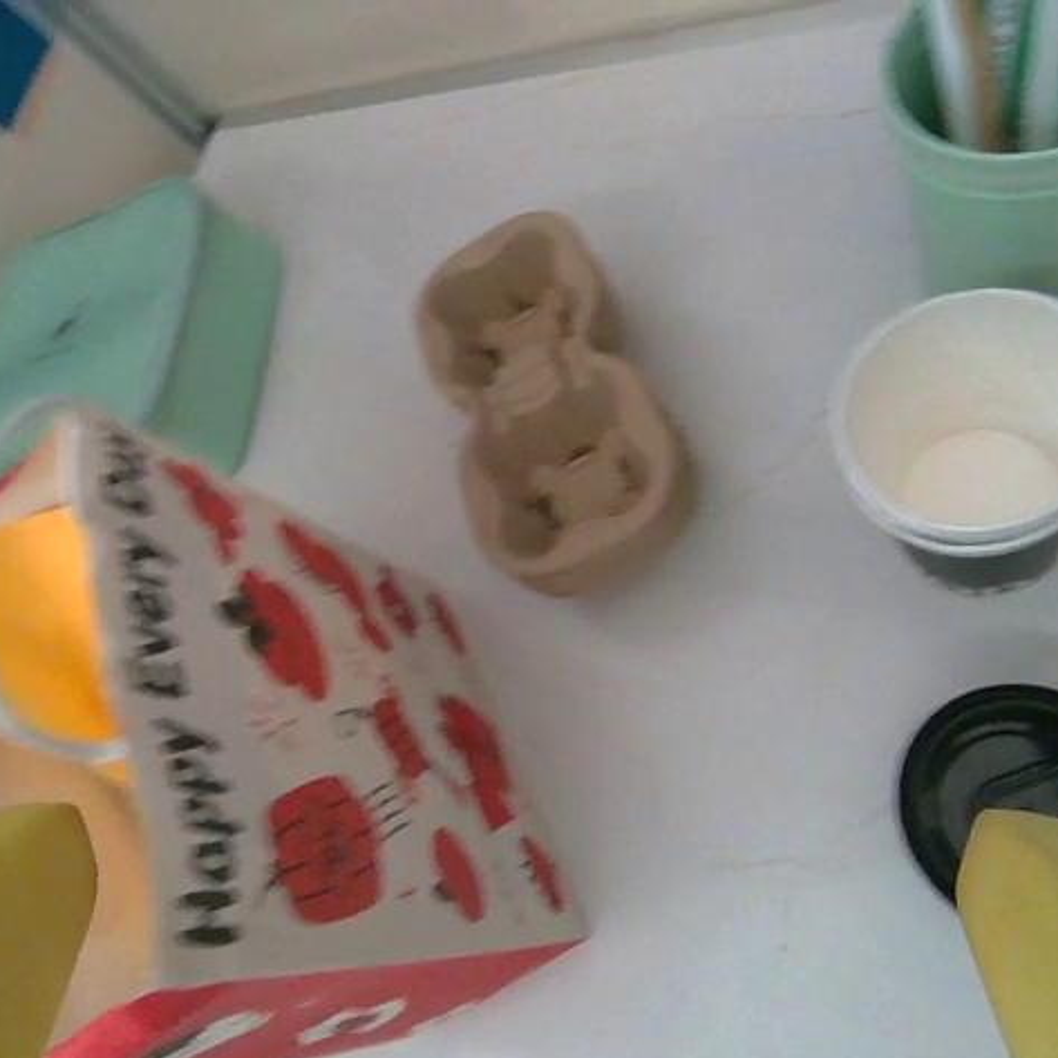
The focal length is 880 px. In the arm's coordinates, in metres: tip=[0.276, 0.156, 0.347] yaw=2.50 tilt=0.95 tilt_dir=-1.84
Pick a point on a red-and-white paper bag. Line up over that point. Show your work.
Red-and-white paper bag: at (318, 761)
Going straight down, the gripper lands at: (886, 890)
Gap right in the picture ≈ -0.159 m
Gap up in the picture ≈ 0.040 m
Picture right, in the arm's axes = (cos(yaw), sin(yaw)) = (cos(2.50), sin(2.50)) = (-0.801, 0.598)
Picture up, in the arm's axes = (-sin(yaw), cos(yaw)) = (-0.598, -0.801)
Move = gap right × picture right + gap up × picture up = -0.159 × (-0.801, 0.598) + 0.040 × (-0.598, -0.801) = (0.103, -0.127) m
New position = tip + move = (0.276, 0.156) + (0.103, -0.127) = (0.379, 0.029) m
Length of the move = √(0.103² + (-0.127)²) = 0.164 m
Already lined up (within 0.02 m)? 0.164 ≥ 0.02, so no
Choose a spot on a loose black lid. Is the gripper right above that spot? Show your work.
Loose black lid: at (1034, 779)
Going straight down, the gripper lands at: (886, 890)
Gap right in the picture ≈ 0.061 m
Gap up in the picture ≈ 0.038 m
Picture right, in the arm's axes = (cos(yaw), sin(yaw)) = (cos(2.50), sin(2.50)) = (-0.801, 0.598)
Picture up, in the arm's axes = (-sin(yaw), cos(yaw)) = (-0.598, -0.801)
Move = gap right × picture right + gap up × picture up = 0.061 × (-0.801, 0.598) + 0.038 × (-0.598, -0.801) = (-0.072, 0.006) m
New position = tip + move = (0.276, 0.156) + (-0.072, 0.006) = (0.204, 0.162) m
Length of the move = √((-0.072)² + 0.006²) = 0.072 m
Lined up (within 0.02 m)? 0.072 ≥ 0.02, so no
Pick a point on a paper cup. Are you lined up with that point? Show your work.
Paper cup: at (983, 459)
Going straight down, the gripper lands at: (886, 890)
Gap right in the picture ≈ 0.067 m
Gap up in the picture ≈ 0.165 m
Picture right, in the arm's axes = (cos(yaw), sin(yaw)) = (cos(2.50), sin(2.50)) = (-0.801, 0.598)
Picture up, in the arm's axes = (-sin(yaw), cos(yaw)) = (-0.598, -0.801)
Move = gap right × picture right + gap up × picture up = 0.067 × (-0.801, 0.598) + 0.165 × (-0.598, -0.801) = (-0.152, -0.092) m
New position = tip + move = (0.276, 0.156) + (-0.152, -0.092) = (0.124, 0.064) m
Length of the move = √((-0.152)² + (-0.092)²) = 0.178 m
Lined up (within 0.02 m)? 0.178 ≥ 0.02, so no
